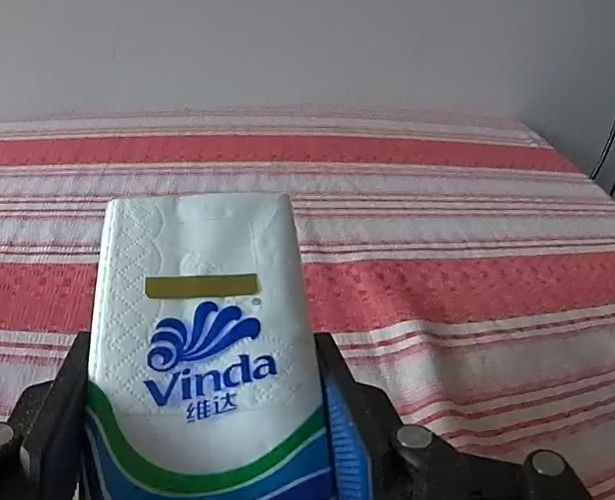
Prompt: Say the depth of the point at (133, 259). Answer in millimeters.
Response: The camera is 100 mm from the point at (133, 259).

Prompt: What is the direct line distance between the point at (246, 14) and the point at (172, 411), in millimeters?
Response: The distance is about 375 mm.

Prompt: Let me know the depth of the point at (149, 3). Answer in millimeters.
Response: 349 mm.

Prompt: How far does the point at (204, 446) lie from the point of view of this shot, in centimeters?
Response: 8.3 cm.

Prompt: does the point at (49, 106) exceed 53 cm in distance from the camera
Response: No

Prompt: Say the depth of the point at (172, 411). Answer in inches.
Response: Its depth is about 3.4 in.

